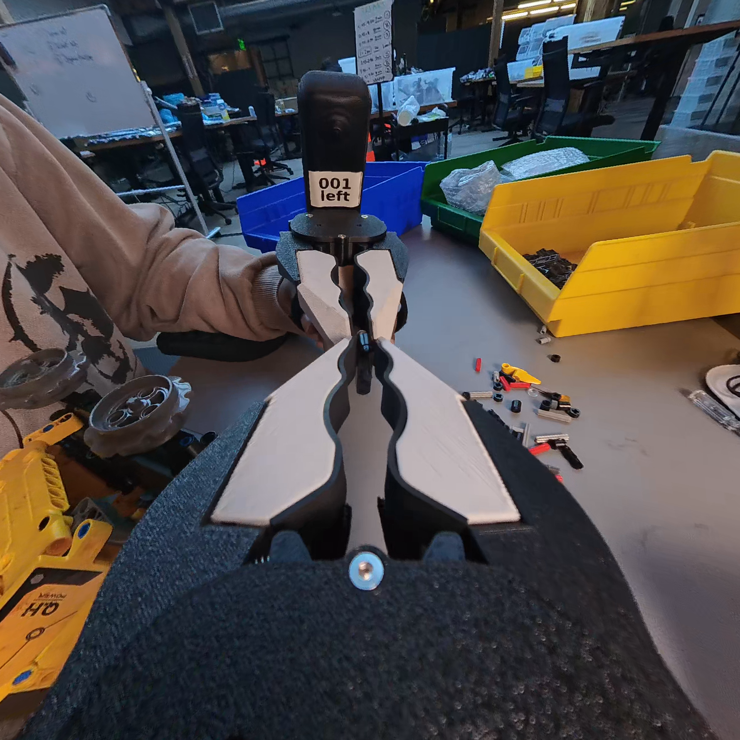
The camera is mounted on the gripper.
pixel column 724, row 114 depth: 378.0 cm
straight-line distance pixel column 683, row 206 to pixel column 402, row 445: 58.9 cm
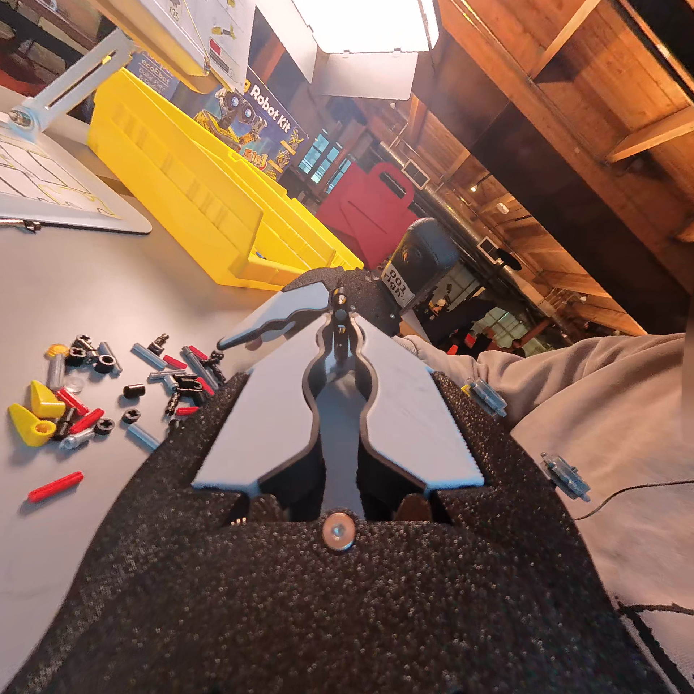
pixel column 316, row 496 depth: 20.3 cm
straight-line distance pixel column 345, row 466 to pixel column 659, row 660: 22.7 cm
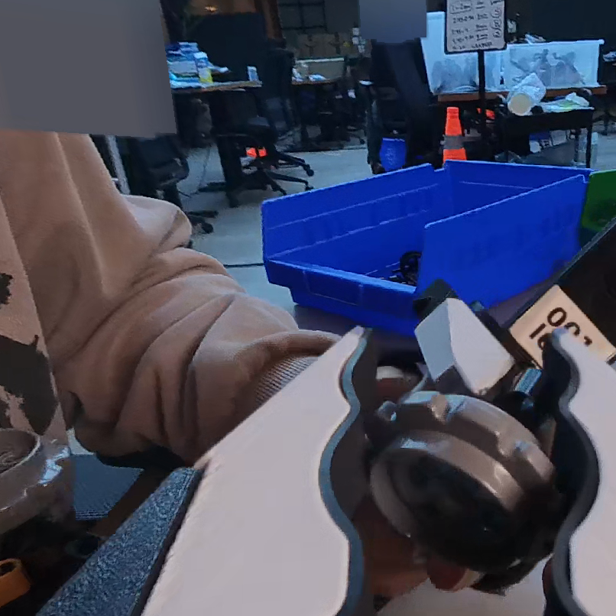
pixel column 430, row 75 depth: 290.7 cm
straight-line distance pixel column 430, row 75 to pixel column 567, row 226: 250.3 cm
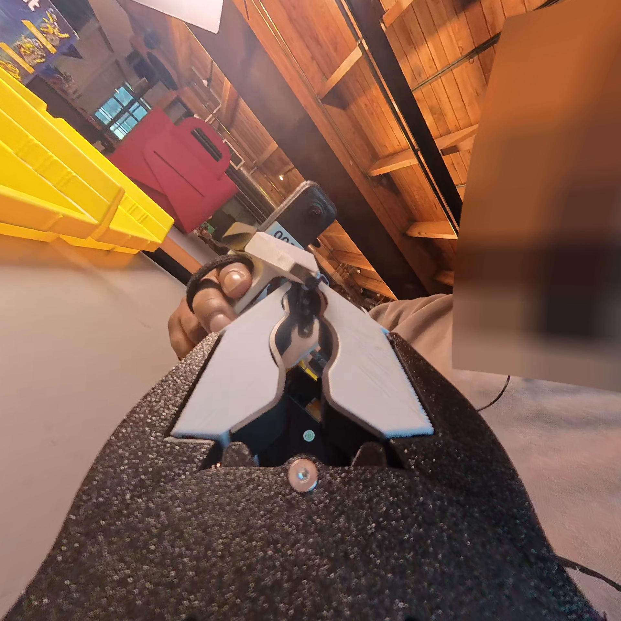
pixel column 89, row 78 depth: 358.8 cm
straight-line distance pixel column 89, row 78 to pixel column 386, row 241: 491.3 cm
